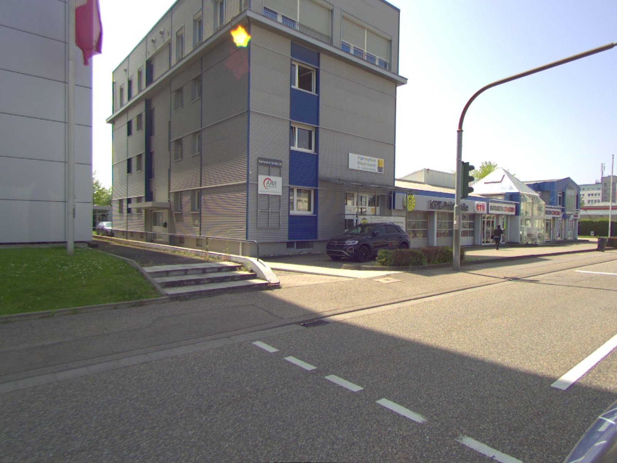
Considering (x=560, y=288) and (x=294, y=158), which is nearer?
(x=560, y=288)

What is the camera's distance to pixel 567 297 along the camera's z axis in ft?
27.3

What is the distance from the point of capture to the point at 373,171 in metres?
21.7

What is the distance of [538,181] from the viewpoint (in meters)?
43.3

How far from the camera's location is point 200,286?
735cm

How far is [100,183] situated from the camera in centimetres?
5418

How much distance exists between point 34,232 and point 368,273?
9.94 meters

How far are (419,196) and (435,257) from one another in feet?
38.4

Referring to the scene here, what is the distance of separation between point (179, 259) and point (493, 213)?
98.6ft

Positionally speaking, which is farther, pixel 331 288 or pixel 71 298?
pixel 331 288

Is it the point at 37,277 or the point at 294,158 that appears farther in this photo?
the point at 294,158

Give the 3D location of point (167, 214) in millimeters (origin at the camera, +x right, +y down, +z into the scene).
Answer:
(-9154, -1056, 24632)

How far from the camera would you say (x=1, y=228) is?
35.4ft

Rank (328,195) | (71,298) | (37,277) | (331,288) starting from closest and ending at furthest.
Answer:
(71,298)
(37,277)
(331,288)
(328,195)

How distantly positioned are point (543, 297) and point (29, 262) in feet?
35.0

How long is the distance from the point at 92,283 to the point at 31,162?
6.87 meters

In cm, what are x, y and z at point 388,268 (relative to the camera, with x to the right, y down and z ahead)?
(245, 108, 1174)

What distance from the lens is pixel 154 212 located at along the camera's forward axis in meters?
27.1

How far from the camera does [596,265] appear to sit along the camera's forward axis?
15772 millimetres

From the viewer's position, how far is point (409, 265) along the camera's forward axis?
11.8 metres

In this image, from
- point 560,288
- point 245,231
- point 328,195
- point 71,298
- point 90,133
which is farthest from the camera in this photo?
point 328,195

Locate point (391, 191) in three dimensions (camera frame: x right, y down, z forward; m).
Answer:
(4.93, -2.28, 22.90)

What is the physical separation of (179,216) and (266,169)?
7686 mm
